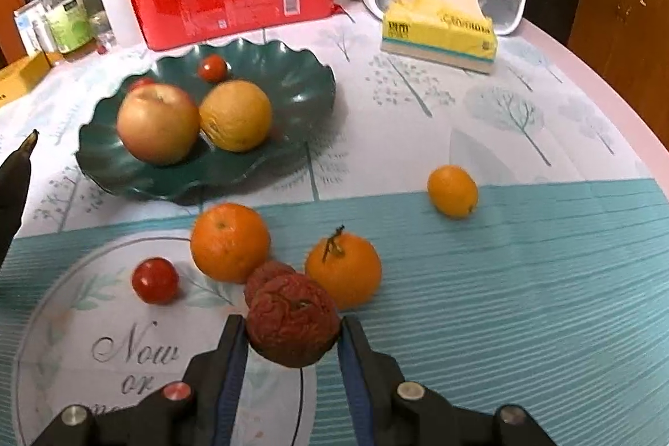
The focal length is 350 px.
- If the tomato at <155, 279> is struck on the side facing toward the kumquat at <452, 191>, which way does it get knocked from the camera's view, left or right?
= left
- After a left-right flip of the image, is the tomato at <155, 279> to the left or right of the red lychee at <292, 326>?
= right
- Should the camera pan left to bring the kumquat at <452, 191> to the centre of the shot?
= no
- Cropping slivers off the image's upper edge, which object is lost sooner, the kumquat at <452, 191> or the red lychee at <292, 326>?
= the kumquat
